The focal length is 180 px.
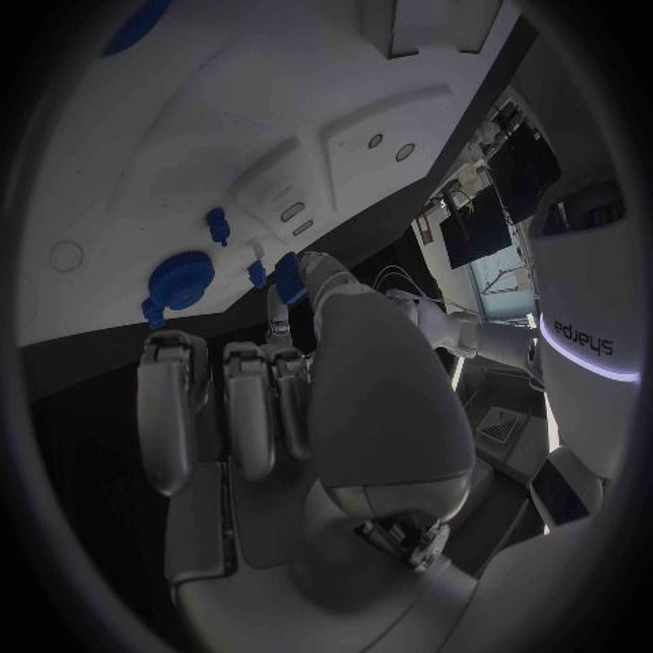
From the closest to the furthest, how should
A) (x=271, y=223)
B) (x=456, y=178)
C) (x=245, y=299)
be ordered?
(x=271, y=223) → (x=245, y=299) → (x=456, y=178)

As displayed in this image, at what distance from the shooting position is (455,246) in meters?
1.132

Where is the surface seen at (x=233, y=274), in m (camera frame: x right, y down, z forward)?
(-0.108, -0.049, 0.203)

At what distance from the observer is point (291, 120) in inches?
2.96

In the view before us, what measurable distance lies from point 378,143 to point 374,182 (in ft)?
0.220

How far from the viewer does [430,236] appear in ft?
8.290

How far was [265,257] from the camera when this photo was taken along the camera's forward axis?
0.718ft

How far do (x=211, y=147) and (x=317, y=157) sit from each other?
74 mm

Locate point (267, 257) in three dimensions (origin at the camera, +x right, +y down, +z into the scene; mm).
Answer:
(-70, -68, 221)

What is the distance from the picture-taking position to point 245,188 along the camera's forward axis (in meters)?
0.097

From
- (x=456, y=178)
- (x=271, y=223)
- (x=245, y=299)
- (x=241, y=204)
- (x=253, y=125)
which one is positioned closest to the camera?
(x=253, y=125)

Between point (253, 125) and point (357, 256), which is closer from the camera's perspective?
point (253, 125)

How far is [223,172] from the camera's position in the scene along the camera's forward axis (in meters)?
0.082

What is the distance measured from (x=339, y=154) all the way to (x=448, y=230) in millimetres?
1501

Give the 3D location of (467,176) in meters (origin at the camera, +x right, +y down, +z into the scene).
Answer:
(0.999, -0.824, 0.868)

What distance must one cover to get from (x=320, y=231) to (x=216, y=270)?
5.42 inches

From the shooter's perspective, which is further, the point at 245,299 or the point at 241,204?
the point at 245,299

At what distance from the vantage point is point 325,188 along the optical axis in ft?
0.495

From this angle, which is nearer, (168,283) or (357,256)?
(168,283)

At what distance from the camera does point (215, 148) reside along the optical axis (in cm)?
6.7

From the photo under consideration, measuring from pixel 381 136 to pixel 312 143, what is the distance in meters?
0.057

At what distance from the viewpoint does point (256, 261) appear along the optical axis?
211 mm

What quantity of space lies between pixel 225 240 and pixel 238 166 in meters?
0.042
